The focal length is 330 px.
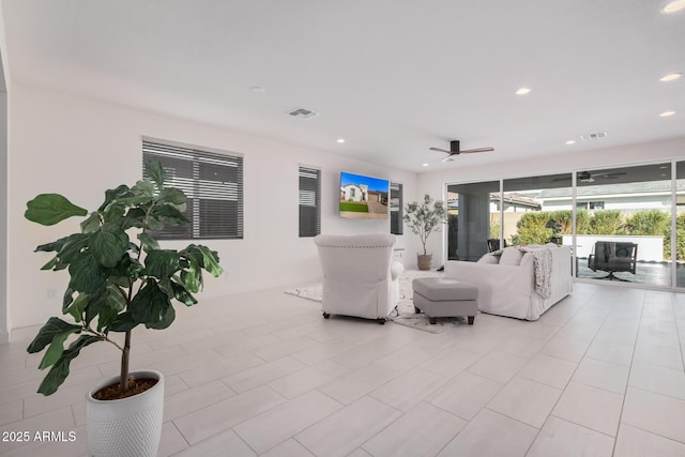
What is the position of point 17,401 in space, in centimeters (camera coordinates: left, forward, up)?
(199, 203, -106)

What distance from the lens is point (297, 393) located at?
2.13 metres

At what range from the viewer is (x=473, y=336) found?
3.23 metres

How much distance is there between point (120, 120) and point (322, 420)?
425cm

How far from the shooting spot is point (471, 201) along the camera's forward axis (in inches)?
330

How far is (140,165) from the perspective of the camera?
14.2 feet

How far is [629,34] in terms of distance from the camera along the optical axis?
8.36 feet

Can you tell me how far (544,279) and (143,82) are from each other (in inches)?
192

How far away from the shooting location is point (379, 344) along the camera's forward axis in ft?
9.91

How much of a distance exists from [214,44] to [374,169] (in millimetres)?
5344

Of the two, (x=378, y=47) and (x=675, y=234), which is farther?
(x=675, y=234)

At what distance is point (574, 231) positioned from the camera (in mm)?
6680

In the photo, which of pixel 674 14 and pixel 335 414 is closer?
pixel 335 414

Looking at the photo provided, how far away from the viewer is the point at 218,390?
7.13 feet

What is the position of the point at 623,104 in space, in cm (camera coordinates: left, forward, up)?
(-339, 399, 150)

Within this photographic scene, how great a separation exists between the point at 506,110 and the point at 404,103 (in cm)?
137

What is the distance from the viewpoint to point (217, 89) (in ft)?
11.9

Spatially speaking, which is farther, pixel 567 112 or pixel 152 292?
pixel 567 112

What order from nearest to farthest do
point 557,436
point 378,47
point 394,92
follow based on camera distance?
point 557,436 < point 378,47 < point 394,92

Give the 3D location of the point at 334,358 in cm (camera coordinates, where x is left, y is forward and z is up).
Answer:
(7, 270, -106)

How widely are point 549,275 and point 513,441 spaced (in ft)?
9.62

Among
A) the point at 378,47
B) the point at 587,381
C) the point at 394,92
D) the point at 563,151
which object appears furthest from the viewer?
the point at 563,151

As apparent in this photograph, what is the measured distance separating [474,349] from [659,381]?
3.96ft
